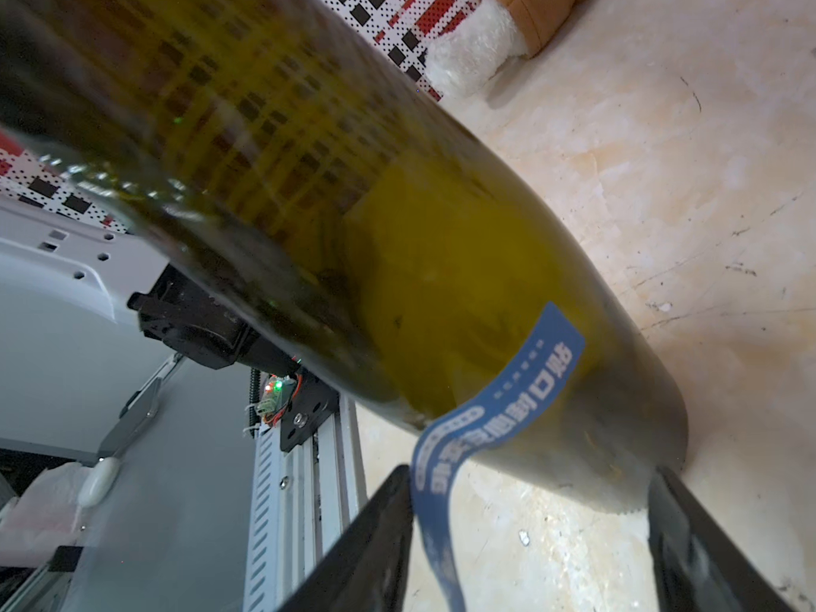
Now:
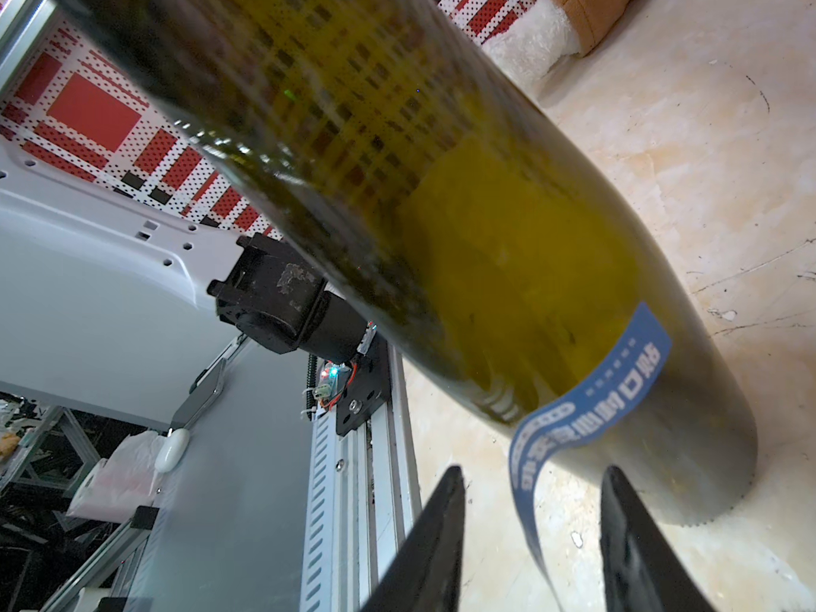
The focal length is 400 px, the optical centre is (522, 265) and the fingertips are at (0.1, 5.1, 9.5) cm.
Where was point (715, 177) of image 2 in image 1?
[652, 175]
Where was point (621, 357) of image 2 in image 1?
[529, 359]
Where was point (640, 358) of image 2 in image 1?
[549, 358]
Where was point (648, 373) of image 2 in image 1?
[560, 372]
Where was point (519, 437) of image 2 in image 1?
[426, 441]
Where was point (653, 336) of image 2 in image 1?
[564, 336]
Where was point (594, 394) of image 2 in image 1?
[503, 396]
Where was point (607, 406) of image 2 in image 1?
[519, 407]
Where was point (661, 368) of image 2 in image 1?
[575, 367]
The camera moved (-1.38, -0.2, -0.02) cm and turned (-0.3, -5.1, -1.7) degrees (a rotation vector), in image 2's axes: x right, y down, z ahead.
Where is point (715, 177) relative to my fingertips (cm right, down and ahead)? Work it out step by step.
Match in image 1: (652, 175)
Lens distortion: small
Without the rotation = (652, 175) rotated by (0.3, 5.1, 1.7) degrees = (696, 174)
Parallax in x = 696 - 715 = -19 px
Pixels from centre = 696 - 522 = 174 px
Depth = (focal length * move right - pixels from centre * move ahead) / parallax = (400 * (-1.38) - 174 * (-0.02)) / (-19) = (-552 - (-3.48)) / (-19) = -548.52 / (-19) = 28.9 cm
Right of the camera ~ 13.9 cm
Down from the camera ~ -5.9 cm
Offset = (right, down, depth) - fingertips = (13.9, -5.9, 28.9) - (0.1, 5.1, 9.5) = (13.8, -11.0, 19.4) cm
Would the fingertips close on that exact spot? no
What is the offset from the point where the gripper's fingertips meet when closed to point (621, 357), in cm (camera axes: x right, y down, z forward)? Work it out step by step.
Match in image 1: (529, 359)
Lens distortion: small
Without the rotation = (529, 359) rotated by (0.3, 5.1, 1.7) degrees = (562, 358)
Parallax in x = 562 - 621 = -59 px
Pixels from centre = 562 - 522 = 40 px
Depth = (focal length * move right - pixels from centre * move ahead) / parallax = (400 * (-1.38) - 40 * (-0.02)) / (-59) = (-552 - (-0.8)) / (-59) = -551.2 / (-59) = 9.3 cm
Right of the camera = (x - centre x) * depth / focal length = (621 - 522) * 9.3 / 400 = 2.3 cm
Down from the camera = (y - centre y) * depth / focal length = (357 - 265) * 9.3 / 400 = 2.1 cm
Offset = (right, down, depth) - fingertips = (2.3, 2.1, 9.3) - (0.1, 5.1, 9.5) = (2.2, -3.0, -0.2) cm
Would the fingertips close on that exact spot? no
